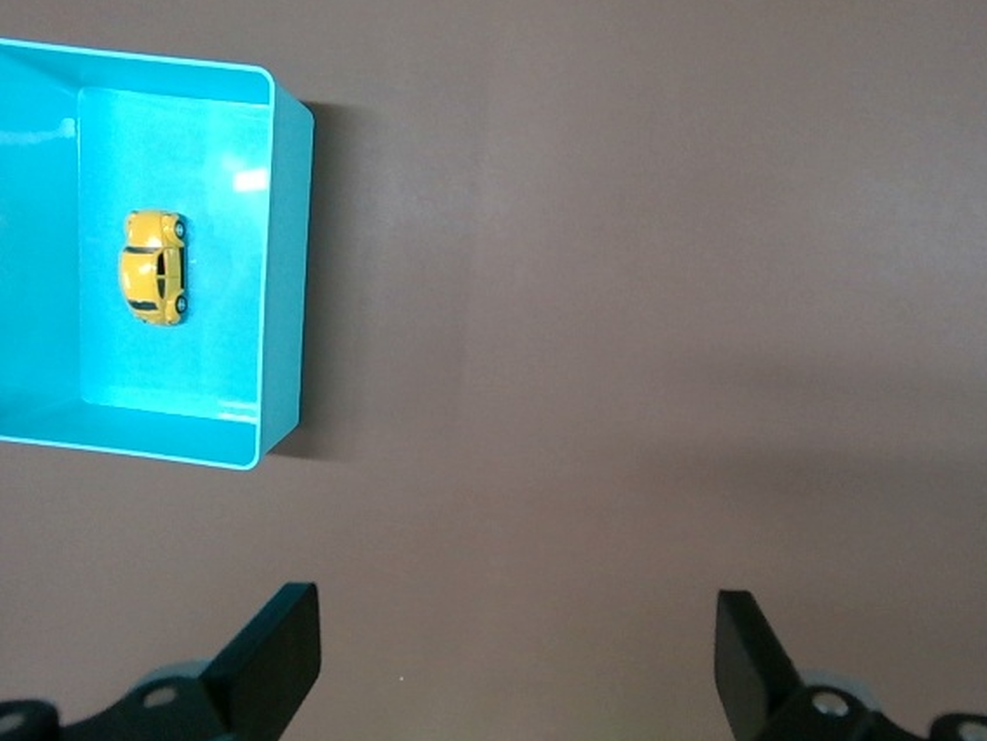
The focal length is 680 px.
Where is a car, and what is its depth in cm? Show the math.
Position in the image: (153, 267)
Opposite edges: (152, 211), (152, 324)
Size in pixels = 324 - 211 = 113 px
Physical size: about 10.4 cm
Depth = focal length * physical size / size in pixels = 680 * 10.4 / 113 = 62.6 cm
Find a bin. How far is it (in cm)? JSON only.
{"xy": [289, 261], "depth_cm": 58.5}
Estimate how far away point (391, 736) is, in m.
0.712
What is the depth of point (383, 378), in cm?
64.7
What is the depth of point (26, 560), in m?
0.693
